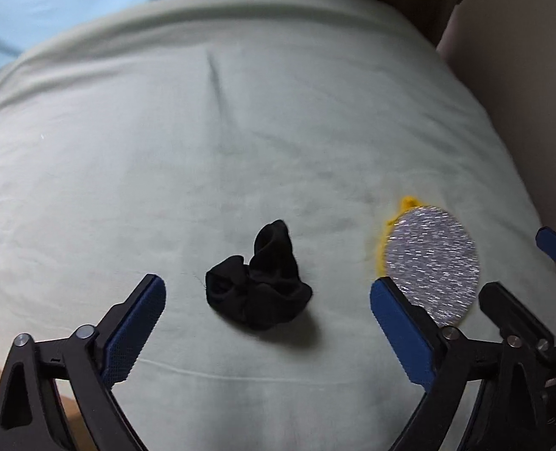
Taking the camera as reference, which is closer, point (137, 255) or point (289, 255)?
point (289, 255)

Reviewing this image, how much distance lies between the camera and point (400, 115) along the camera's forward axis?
25.4 cm

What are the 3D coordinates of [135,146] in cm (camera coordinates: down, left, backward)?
(-7.2, 13.2, -20.9)

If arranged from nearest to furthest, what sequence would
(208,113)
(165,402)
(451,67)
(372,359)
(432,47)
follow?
(165,402) < (372,359) < (208,113) < (432,47) < (451,67)

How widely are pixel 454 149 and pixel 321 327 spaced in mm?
249

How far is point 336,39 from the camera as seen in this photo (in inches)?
11.68

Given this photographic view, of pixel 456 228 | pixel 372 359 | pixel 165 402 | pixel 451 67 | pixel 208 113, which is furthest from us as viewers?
pixel 451 67

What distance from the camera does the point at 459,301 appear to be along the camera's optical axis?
6.68 inches

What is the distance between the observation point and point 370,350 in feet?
0.539

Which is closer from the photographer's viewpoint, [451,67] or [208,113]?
[208,113]

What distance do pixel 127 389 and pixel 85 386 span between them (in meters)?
0.132

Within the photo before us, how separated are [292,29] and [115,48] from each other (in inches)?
10.12

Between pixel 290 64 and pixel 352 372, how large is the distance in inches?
12.40

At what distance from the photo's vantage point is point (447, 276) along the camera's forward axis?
17.7 cm

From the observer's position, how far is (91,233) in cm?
17.6

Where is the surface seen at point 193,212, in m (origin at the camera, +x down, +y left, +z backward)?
(-0.009, 0.065, -0.192)

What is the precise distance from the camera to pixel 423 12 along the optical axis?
1.270 feet

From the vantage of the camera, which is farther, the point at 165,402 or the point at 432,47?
the point at 432,47

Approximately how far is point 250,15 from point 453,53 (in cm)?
49.8

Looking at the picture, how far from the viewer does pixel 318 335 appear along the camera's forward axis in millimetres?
167

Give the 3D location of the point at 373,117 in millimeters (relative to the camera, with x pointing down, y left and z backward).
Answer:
(-113, -103, -247)

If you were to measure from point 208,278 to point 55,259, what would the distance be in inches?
5.73

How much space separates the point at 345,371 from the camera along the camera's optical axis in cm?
15.8
